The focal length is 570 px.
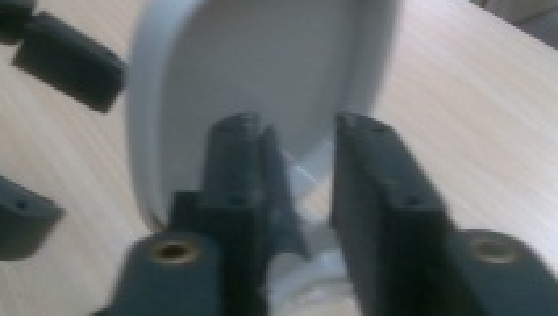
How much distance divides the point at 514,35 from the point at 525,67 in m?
0.048

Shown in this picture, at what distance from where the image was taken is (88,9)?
40.5cm

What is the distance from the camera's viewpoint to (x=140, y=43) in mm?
102

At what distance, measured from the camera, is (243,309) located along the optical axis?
0.246 ft

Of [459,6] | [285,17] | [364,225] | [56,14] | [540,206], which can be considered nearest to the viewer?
[364,225]

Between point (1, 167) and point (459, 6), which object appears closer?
point (1, 167)

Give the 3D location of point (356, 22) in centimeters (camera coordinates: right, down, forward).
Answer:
(1.9, -3.4, 14.3)

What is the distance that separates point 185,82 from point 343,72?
0.056 m

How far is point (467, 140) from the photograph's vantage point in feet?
1.224

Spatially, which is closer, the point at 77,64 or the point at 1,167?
the point at 77,64

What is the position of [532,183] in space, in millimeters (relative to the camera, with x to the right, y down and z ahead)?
(151, 14, 353)

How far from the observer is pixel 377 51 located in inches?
5.98

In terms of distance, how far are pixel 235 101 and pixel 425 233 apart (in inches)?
2.10

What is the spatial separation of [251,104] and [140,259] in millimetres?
64

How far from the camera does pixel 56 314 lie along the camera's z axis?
0.773ft

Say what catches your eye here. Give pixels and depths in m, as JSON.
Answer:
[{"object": "lid", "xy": [267, 53], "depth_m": 0.126}]

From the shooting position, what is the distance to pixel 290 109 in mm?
148

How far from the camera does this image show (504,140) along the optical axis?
1.248 ft
